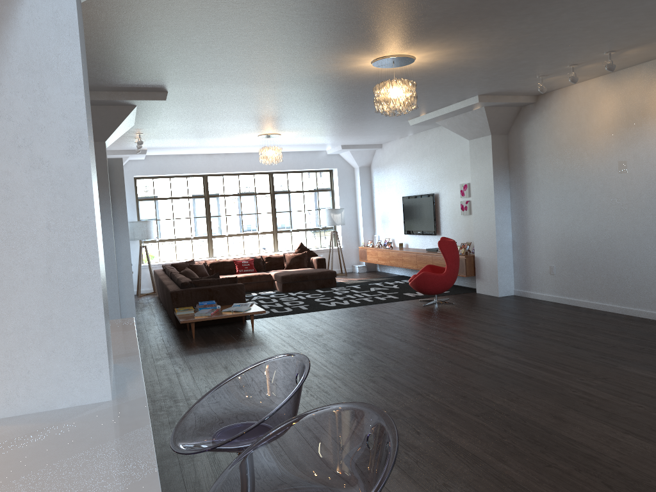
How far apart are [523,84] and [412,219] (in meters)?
4.84

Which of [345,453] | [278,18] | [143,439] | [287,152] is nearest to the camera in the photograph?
[345,453]

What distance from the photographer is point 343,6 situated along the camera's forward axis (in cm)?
411

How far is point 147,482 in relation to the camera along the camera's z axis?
4.73 feet

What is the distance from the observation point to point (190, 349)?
671 cm

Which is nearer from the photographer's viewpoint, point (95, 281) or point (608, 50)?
point (95, 281)

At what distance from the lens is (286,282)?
11.0m

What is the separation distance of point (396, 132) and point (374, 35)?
21.1 ft

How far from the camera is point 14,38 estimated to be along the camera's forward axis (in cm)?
199

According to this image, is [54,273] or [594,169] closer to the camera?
[54,273]

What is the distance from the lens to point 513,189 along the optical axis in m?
8.89

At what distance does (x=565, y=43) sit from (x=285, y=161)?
8.55 m

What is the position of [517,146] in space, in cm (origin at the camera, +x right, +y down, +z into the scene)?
(291, -153, 871)

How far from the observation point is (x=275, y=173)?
44.9 feet

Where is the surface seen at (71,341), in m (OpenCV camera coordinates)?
(-0.94, 0.35, 2.08)

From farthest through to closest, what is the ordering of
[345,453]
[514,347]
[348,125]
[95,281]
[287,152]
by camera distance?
[287,152] → [348,125] → [514,347] → [95,281] → [345,453]

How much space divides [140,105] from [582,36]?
478 cm

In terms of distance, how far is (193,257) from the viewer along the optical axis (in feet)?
43.0

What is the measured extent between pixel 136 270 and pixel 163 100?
664 cm

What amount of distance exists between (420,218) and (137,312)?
5.72m

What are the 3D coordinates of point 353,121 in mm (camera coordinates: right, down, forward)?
(422, -2077, 9469)

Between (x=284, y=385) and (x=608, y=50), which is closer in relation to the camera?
(x=284, y=385)

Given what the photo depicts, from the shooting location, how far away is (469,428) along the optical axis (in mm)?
3826
